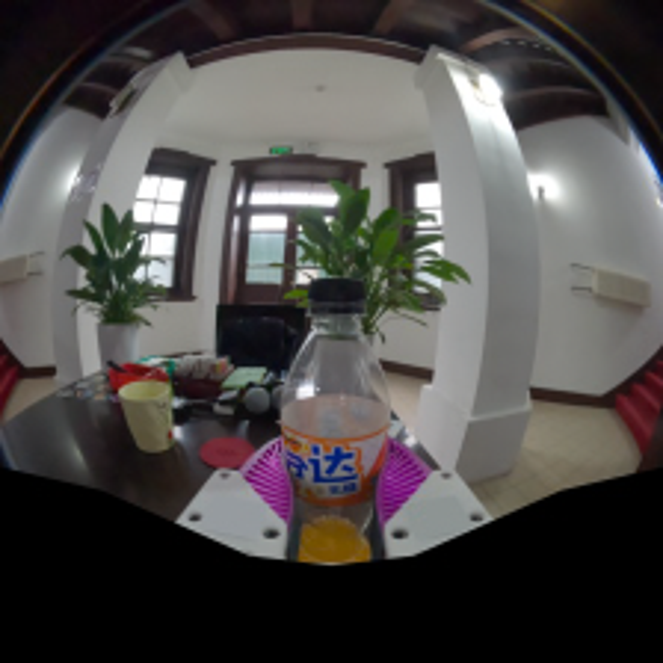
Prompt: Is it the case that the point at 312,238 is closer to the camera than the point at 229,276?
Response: Yes.

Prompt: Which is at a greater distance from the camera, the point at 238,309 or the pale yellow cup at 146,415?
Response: The point at 238,309.

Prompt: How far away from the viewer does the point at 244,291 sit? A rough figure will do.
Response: 3.5m.

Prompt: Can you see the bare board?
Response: No.

